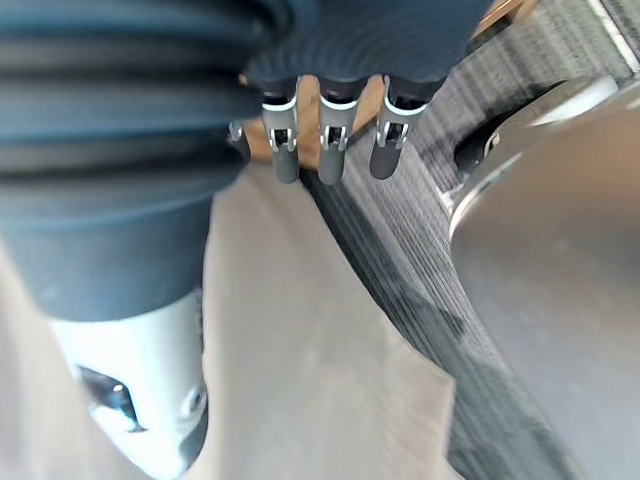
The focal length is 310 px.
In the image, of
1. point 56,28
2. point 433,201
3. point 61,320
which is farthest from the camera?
point 433,201

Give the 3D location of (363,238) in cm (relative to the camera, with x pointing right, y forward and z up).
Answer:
(9.8, 71.1, 0.3)

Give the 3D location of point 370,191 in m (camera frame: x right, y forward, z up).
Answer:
(0.109, 0.683, 0.105)

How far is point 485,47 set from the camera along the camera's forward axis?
537 mm

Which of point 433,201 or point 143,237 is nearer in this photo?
point 143,237

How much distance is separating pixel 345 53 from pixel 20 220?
66 mm

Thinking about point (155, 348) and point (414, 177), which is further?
point (414, 177)

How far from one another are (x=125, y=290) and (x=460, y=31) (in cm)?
8.6

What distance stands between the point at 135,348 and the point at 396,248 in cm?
65.4

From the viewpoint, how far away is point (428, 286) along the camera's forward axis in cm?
67.0

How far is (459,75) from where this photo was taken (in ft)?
1.85

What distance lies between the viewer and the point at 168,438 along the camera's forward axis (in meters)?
0.07

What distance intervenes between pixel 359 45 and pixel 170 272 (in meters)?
0.06

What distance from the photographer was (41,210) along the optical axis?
0.150 feet

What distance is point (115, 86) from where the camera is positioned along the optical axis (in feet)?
0.14

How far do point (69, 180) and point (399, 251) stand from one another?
66.9 centimetres

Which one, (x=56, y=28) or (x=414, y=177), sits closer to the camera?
(x=56, y=28)

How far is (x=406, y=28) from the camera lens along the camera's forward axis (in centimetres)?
6.4

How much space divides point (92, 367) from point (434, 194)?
634mm

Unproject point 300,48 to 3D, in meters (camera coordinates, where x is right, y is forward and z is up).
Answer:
(-0.004, 0.063, 0.038)

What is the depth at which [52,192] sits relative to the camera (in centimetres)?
4.5

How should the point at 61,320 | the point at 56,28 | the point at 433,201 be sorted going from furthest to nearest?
the point at 433,201 → the point at 61,320 → the point at 56,28

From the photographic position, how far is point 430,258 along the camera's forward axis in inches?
25.76
